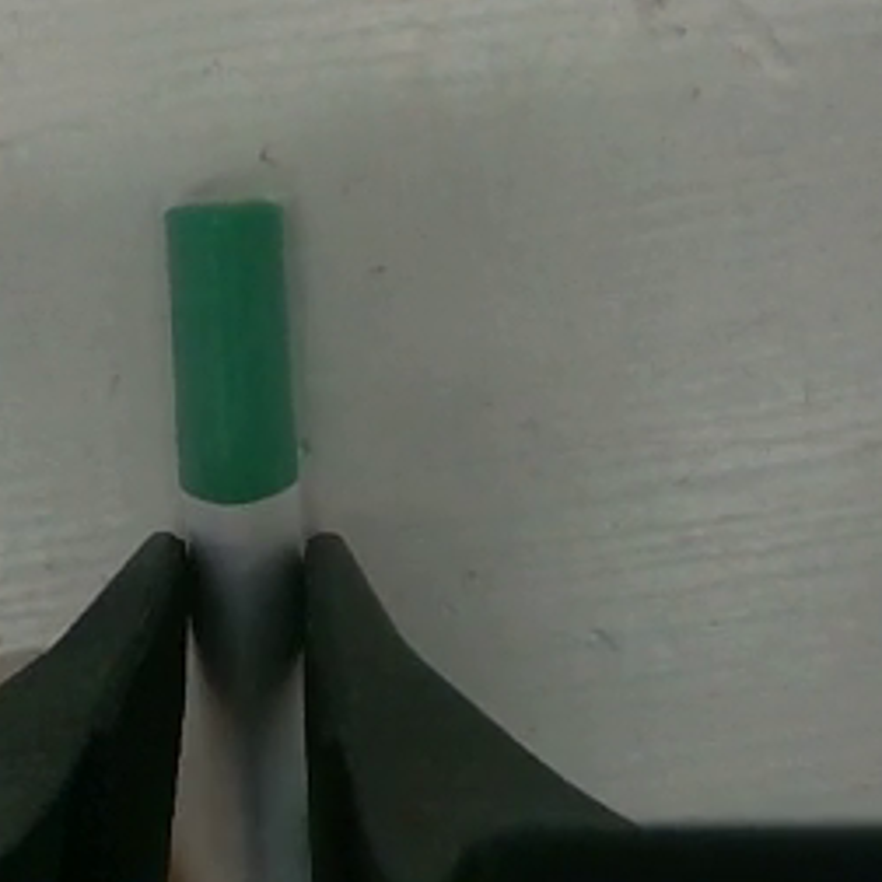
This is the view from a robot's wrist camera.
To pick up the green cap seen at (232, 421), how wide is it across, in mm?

12 millimetres

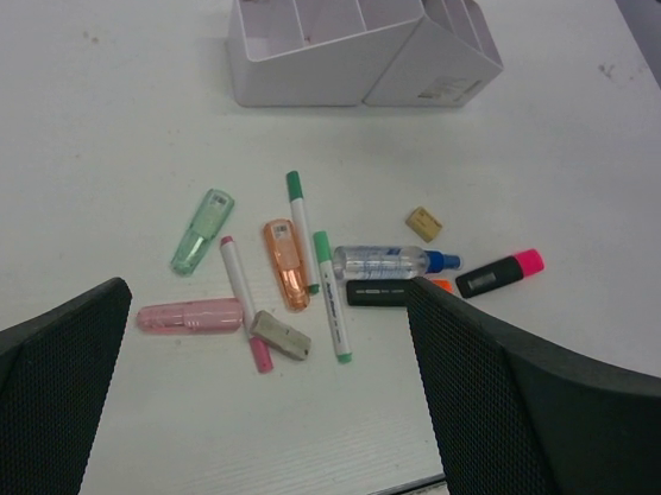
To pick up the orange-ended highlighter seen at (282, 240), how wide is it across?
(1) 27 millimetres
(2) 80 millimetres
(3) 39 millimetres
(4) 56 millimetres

1

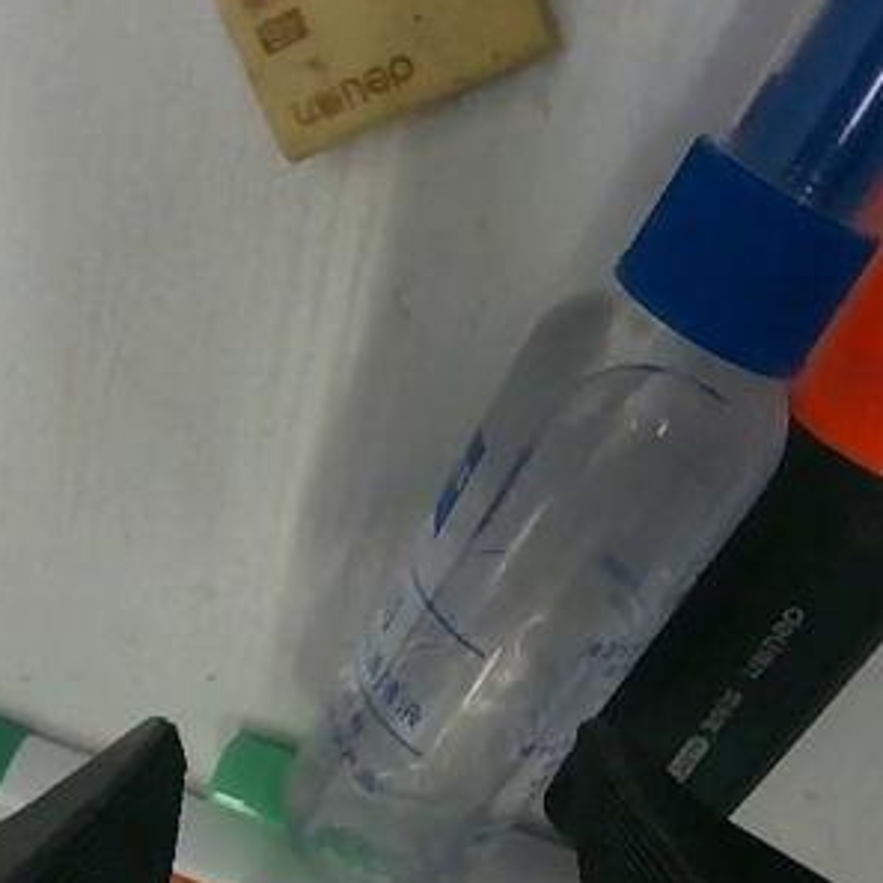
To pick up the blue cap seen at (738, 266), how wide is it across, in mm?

21 millimetres

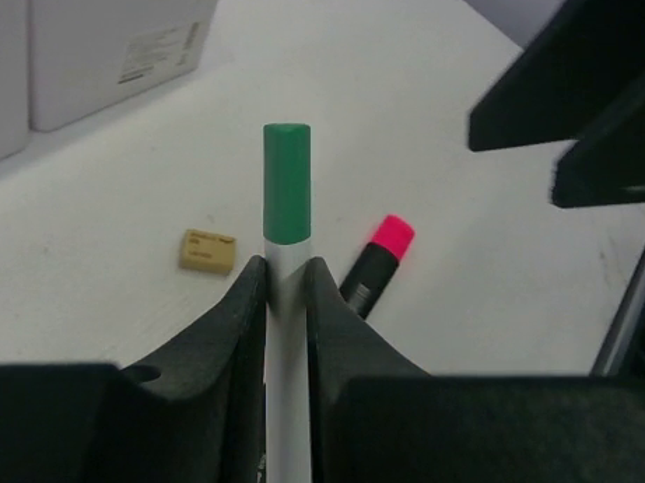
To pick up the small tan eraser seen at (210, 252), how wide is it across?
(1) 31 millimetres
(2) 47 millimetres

1

